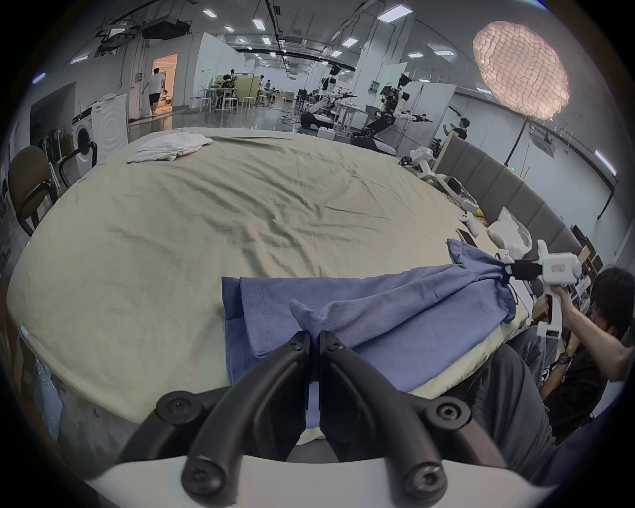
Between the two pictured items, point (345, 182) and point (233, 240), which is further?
point (345, 182)

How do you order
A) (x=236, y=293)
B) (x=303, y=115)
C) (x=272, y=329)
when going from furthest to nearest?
(x=303, y=115) > (x=236, y=293) > (x=272, y=329)

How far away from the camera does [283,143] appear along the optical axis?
0.660 meters

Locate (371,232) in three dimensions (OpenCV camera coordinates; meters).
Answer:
(0.107, -0.044, 0.364)

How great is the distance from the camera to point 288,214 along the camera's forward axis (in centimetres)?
33.6

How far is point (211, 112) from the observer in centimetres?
367.1

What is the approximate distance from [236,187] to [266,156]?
0.718 ft

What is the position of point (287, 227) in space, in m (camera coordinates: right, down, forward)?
(-0.050, -0.046, 0.308)

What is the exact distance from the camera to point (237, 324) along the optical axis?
0.564 ft

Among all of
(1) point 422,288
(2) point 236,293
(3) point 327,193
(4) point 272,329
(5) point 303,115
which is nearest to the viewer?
(4) point 272,329

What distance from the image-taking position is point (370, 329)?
0.152 meters

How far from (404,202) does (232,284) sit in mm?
545

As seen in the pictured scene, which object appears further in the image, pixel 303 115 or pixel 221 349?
pixel 303 115

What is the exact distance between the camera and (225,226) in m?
0.274

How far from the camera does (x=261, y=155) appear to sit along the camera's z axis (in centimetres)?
51.8

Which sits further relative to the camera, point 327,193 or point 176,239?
point 327,193

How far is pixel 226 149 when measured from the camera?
50.9cm

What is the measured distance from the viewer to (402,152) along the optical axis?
3007 mm

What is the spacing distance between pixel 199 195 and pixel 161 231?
0.112 metres

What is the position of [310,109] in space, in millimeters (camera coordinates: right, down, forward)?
(-155, -3021, 3144)

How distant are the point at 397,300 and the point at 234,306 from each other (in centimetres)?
16.9

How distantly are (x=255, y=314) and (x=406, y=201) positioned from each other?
56.6cm

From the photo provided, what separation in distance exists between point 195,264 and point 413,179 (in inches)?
37.57
